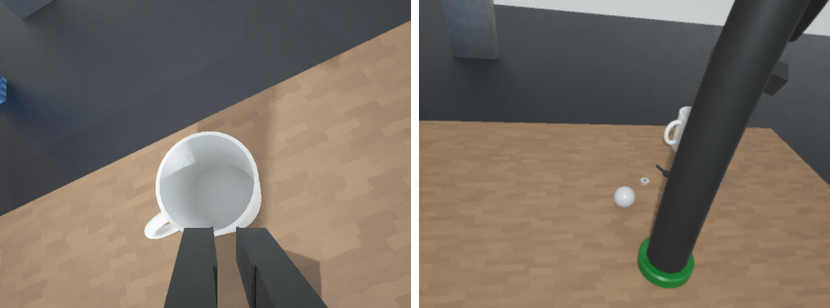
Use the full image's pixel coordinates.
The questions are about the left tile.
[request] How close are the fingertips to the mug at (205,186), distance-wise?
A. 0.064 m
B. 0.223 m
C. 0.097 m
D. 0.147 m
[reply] D. 0.147 m
